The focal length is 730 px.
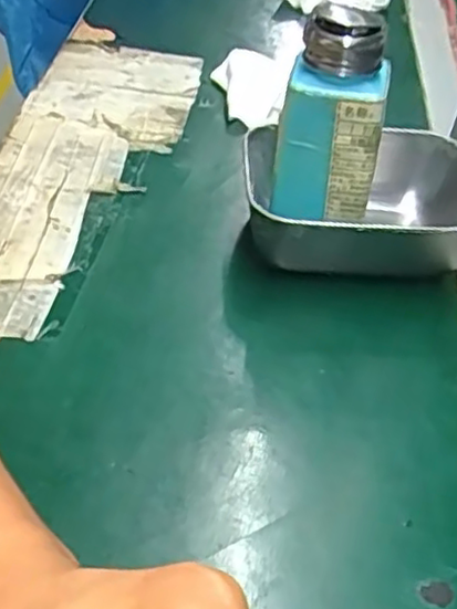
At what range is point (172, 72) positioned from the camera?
60.5 cm

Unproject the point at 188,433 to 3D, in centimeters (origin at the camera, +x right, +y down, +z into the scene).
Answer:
(-1.8, 5.9, 33.2)

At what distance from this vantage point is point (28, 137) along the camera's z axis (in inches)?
20.18

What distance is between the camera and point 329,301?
40.9 centimetres

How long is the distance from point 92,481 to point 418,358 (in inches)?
7.19

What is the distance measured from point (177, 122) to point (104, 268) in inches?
7.04

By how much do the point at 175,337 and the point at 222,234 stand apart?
9.7 centimetres

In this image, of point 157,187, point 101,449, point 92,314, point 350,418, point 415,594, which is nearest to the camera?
point 415,594

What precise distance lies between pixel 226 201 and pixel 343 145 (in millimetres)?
114

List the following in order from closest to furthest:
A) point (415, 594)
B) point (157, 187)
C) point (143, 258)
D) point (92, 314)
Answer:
point (415, 594), point (92, 314), point (143, 258), point (157, 187)

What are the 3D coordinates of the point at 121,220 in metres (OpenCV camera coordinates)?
(-0.065, -0.051, 0.451)

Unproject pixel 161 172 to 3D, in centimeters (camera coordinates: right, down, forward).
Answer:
(-4.5, -8.7, 49.4)

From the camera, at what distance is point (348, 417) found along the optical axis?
1.150 ft

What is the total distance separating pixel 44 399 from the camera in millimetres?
338

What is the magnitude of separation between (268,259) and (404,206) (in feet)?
0.37

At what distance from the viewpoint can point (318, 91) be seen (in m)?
0.37

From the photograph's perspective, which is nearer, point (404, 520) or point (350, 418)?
point (404, 520)

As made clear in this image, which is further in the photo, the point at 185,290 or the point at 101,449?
the point at 185,290

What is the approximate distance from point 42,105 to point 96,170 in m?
0.10

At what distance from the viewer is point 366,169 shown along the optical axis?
0.39 metres

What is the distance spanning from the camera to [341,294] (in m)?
0.41

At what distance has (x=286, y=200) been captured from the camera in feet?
1.41

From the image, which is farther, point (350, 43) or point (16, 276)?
point (16, 276)
